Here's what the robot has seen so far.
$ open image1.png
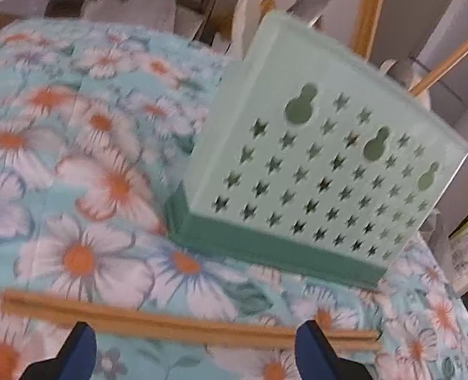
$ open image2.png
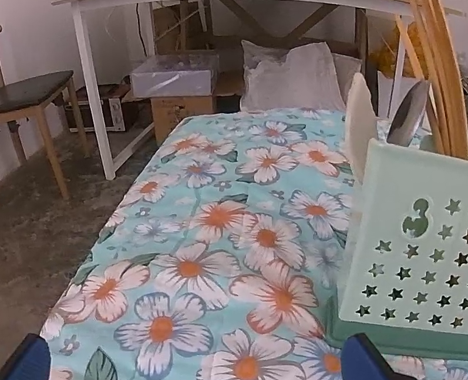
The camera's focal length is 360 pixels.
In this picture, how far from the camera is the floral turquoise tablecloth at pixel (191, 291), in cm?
26 centimetres
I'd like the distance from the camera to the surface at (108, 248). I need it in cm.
33 centimetres
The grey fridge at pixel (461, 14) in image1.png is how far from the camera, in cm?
155 centimetres
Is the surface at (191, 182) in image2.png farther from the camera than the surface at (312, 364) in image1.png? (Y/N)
Y
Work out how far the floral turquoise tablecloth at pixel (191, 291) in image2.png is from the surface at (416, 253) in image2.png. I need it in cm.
16 centimetres
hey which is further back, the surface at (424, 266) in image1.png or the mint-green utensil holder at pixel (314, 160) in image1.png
The surface at (424, 266) in image1.png
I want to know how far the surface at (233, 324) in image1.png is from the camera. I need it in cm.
18 centimetres
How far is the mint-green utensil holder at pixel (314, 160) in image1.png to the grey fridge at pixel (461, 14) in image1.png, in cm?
209 centimetres
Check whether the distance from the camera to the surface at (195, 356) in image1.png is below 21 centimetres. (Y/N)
Y
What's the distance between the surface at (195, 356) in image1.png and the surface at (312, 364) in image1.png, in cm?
8 centimetres
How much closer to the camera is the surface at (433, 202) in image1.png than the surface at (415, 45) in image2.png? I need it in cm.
139 centimetres
